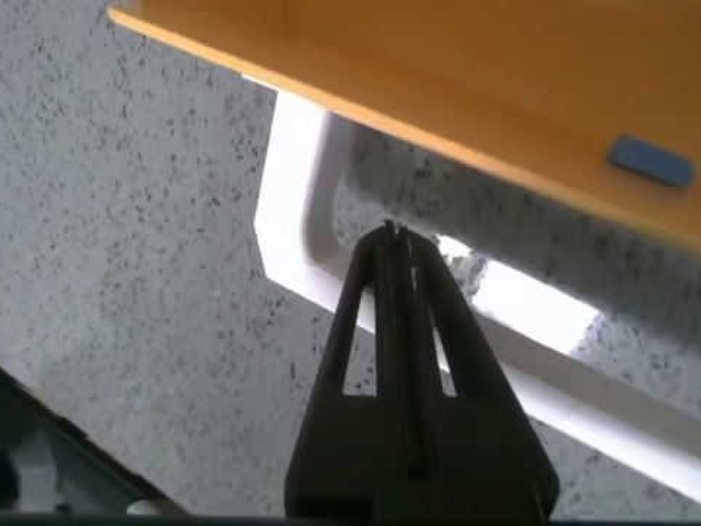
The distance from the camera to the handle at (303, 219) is 17.1 cm.
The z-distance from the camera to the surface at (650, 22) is 11.4 cm.
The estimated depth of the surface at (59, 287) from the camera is 27.5 cm.
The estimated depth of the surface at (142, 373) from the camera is 26.7 cm.
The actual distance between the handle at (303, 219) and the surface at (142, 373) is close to 15.9 cm.
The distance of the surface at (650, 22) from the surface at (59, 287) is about 30.0 cm.
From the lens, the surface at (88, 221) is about 24.0 cm away.
